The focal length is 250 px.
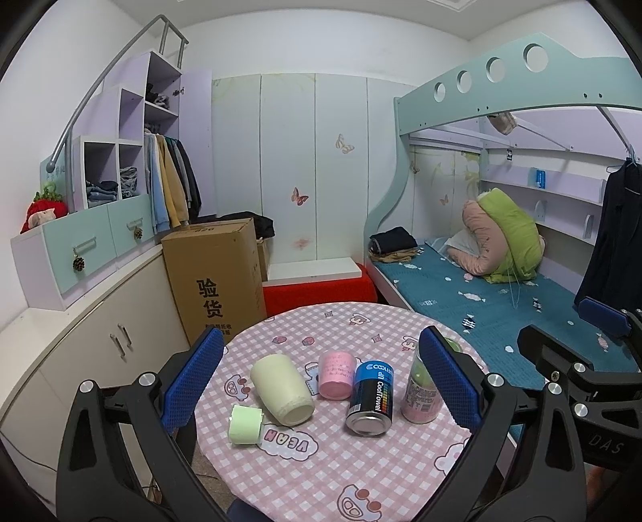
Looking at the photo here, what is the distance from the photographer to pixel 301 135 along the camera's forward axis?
1.607 metres

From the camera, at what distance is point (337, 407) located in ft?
1.157

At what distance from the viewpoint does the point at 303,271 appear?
5.629 feet

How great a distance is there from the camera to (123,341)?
66.2 centimetres

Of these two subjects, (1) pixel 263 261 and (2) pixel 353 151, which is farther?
(2) pixel 353 151

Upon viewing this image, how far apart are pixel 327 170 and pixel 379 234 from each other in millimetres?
604

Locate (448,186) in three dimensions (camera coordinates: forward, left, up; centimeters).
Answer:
(184.8, -109.4, 61.3)

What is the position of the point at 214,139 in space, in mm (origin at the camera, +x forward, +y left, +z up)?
(1517, 769, 857)

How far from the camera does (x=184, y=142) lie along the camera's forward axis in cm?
140.8

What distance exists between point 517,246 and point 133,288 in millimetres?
2030

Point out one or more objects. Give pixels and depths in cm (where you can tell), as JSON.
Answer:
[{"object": "green roll", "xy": [244, 424], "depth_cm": 26.8}, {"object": "round pink-checked table", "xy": [321, 473]}, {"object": "cup", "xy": [281, 388], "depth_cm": 31.9}]

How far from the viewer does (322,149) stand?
1659 millimetres

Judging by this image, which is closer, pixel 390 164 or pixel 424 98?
pixel 424 98

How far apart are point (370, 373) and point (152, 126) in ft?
6.148

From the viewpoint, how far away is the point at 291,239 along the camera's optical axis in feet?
6.046

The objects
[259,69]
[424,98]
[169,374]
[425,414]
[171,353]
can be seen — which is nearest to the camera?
[169,374]

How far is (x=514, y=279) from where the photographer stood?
1208mm

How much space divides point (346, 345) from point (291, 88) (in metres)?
1.740
